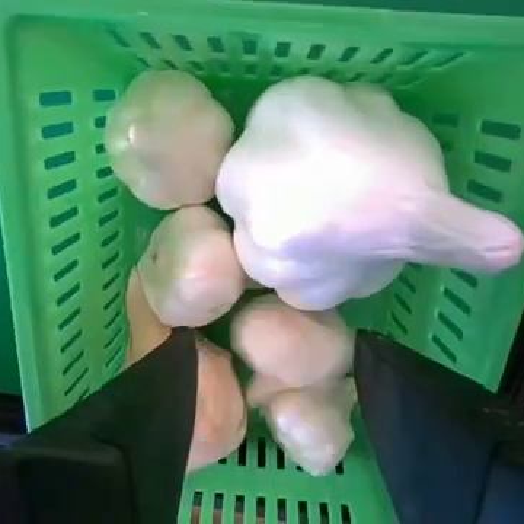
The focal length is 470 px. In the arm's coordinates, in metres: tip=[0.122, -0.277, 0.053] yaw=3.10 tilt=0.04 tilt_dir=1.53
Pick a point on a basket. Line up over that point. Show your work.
Basket: at (494, 74)
Where the gripper would land: (269, 293)
Offset right in the picture: about 0.046 m
Offset up in the picture: about 0.059 m
Picture right, in the arm's axes = (cos(yaw), sin(yaw)) = (cos(3.10), sin(3.10)) = (-0.999, 0.042)
Picture up, in the arm's axes = (-sin(yaw), cos(yaw)) = (-0.042, -0.999)
Move = offset right * picture right + offset up * picture up = 0.046 * (-0.999, 0.042) + 0.059 * (-0.042, -0.999) = (-0.048, -0.057) m
Target = tip + move = (0.122, -0.277) + (-0.048, -0.057) = (0.074, -0.334) m
Length of the move = sqrt((-0.048)^2 + (-0.057)^2) = 0.075 m
Lined up already (within 0.02 m)? 0.075 >= 0.02, so no
